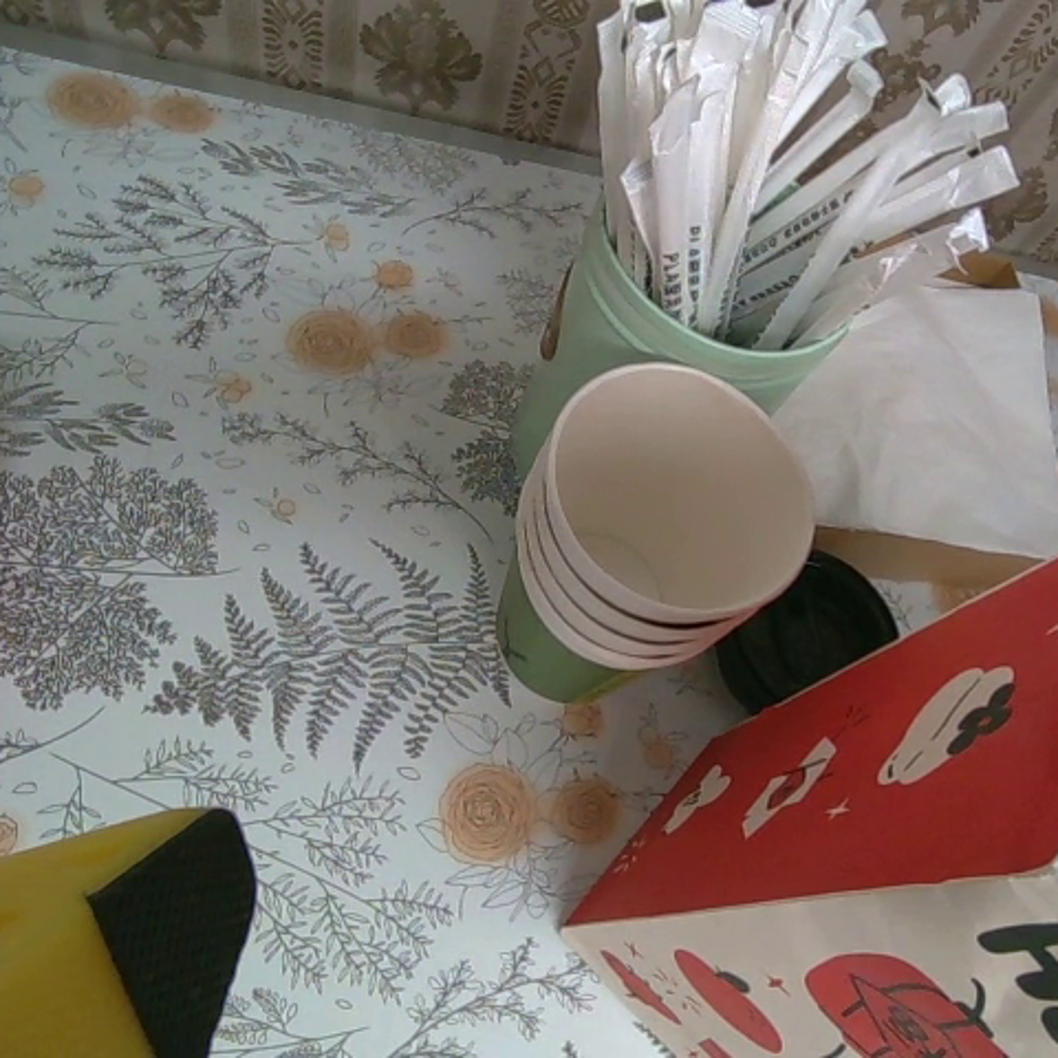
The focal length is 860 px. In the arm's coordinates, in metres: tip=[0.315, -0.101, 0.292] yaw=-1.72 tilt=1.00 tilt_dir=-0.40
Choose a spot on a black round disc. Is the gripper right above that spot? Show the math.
Black round disc: at (812, 629)
Going straight down, the gripper lands at: (408, 958)
Gap right in the image: about 0.174 m
Gap up in the image: about 0.146 m
Image right, in the arm's axes = (cos(yaw), sin(yaw)) = (cos(-1.72), sin(-1.72)) = (-0.149, -0.989)
Image up, in the arm's axes = (-sin(yaw), cos(yaw)) = (0.989, -0.149)
Move = gap right * image right + gap up * image up = 0.174 * (-0.149, -0.989) + 0.146 * (0.989, -0.149) = (0.118, -0.194) m
New position = tip + move = (0.315, -0.101) + (0.118, -0.194) = (0.433, -0.295) m
Distance to move = sqrt(0.118^2 + (-0.194)^2) = 0.227 m
Lined up (within 0.02 m)? 0.227 >= 0.02, so no
